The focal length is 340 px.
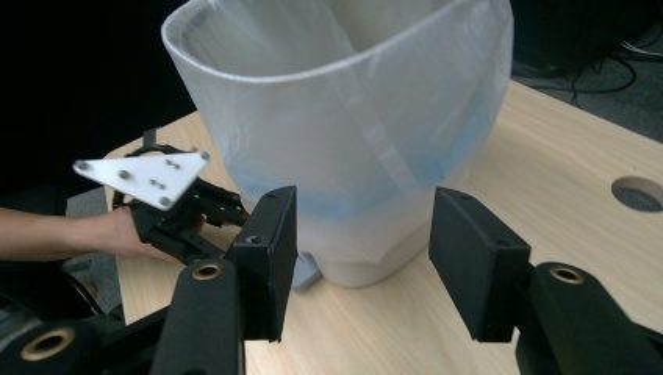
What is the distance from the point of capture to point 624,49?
1586 mm

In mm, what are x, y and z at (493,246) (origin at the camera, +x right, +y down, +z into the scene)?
(34, 12, 71)

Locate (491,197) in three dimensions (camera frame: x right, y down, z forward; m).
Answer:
(0.179, 0.012, 0.377)

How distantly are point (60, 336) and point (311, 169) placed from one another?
143 millimetres

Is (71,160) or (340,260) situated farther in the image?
(71,160)

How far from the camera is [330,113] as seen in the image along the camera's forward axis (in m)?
0.163

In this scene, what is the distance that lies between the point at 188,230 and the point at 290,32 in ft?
0.660

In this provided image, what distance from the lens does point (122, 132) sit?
120.9cm

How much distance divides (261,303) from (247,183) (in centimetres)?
16.1

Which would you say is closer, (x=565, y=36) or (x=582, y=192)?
(x=582, y=192)

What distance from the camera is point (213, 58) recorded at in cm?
25.8

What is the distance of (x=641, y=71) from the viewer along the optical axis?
4.904 ft

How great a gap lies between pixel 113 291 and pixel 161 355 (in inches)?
55.25

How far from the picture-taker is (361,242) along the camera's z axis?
238 mm

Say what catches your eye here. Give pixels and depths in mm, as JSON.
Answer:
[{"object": "liner bag", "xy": [352, 147], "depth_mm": 179}]

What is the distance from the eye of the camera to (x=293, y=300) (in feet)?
1.116

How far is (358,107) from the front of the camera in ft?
0.538

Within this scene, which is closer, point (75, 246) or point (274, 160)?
point (274, 160)
